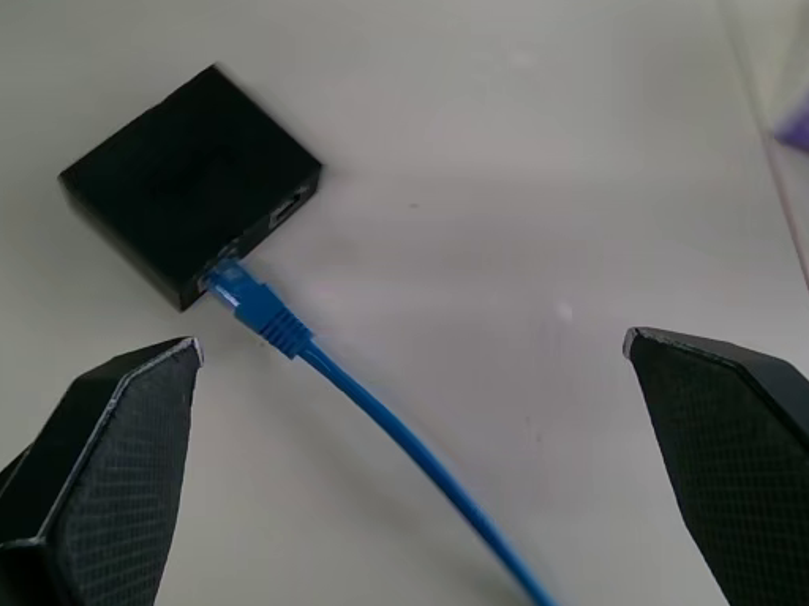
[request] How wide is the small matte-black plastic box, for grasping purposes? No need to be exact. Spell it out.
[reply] six centimetres
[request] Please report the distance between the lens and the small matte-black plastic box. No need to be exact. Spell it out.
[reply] seventeen centimetres
